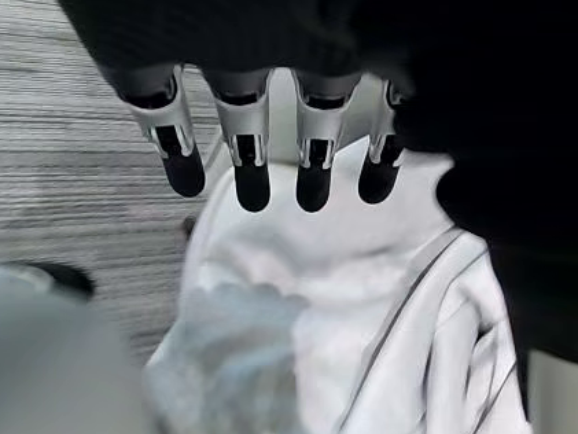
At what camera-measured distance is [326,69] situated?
0.245ft

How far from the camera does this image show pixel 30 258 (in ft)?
1.690

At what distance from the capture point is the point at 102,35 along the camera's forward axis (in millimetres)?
72

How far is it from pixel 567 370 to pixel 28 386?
21.7cm

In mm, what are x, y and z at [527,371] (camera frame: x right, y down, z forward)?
(36, 23, 63)

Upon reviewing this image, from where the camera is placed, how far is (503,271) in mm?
61

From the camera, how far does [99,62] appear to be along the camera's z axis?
0.079 m

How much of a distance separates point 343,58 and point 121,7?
0.109 ft

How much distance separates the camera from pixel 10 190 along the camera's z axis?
1.728 feet

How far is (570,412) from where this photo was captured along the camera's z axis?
0.058 metres

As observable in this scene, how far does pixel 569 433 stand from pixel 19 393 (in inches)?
8.34

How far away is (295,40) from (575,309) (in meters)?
0.053

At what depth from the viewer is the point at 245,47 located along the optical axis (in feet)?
0.236

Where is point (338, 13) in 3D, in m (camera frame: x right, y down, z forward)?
(0.006, -0.026, 0.060)

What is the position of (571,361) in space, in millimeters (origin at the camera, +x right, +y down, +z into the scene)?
(38, 19, 56)

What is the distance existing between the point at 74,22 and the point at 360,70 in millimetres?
44

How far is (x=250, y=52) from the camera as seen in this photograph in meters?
0.073
